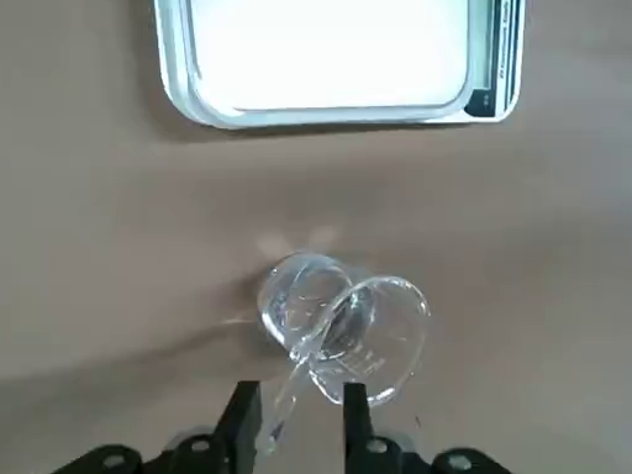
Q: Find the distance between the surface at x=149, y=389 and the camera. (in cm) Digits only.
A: 23.2
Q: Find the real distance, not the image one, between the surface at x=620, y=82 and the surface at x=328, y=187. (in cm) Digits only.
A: 25.5
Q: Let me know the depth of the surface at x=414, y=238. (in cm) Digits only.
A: 28.9
